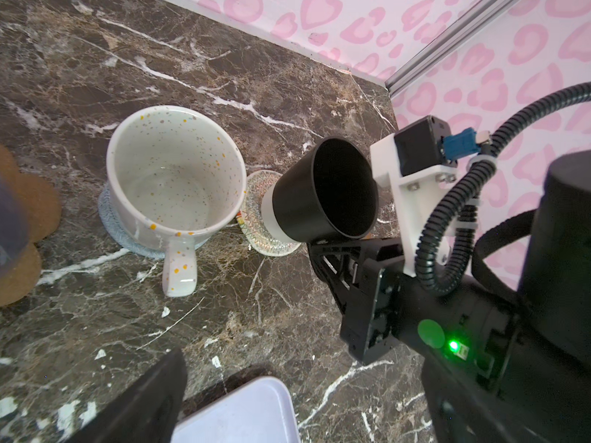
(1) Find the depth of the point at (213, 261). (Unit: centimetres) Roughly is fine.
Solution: 27 cm
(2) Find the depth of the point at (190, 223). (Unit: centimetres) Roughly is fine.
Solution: 26 cm
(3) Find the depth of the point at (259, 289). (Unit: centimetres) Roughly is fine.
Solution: 29 cm
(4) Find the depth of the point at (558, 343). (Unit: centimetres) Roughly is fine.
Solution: 9 cm
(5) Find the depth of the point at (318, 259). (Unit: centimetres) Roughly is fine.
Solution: 24 cm
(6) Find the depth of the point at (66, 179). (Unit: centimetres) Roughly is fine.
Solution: 22 cm
